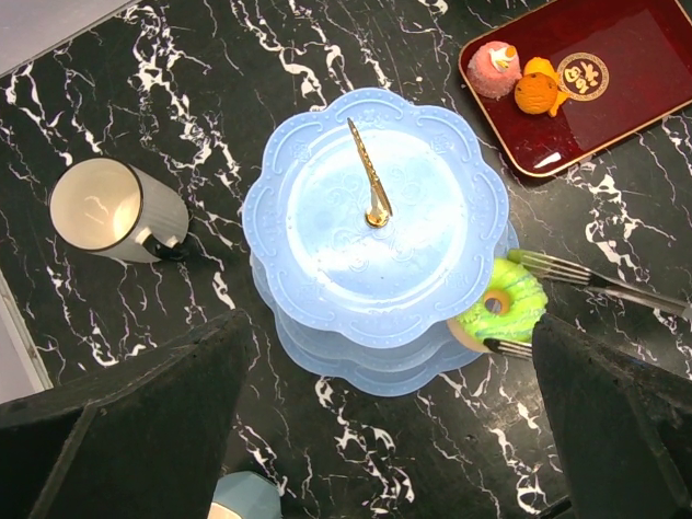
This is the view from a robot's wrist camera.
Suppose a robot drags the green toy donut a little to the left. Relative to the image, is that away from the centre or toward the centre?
Toward the centre
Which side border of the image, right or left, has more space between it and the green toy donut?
Left
